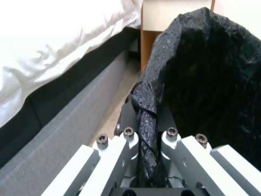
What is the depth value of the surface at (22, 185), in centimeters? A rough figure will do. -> around 37 cm
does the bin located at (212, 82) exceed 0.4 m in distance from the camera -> no
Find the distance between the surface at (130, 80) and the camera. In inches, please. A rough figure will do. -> around 40 in
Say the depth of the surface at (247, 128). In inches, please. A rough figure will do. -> around 7 in
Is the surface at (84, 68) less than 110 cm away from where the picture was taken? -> yes
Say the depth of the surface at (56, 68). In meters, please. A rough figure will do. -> around 0.39 m
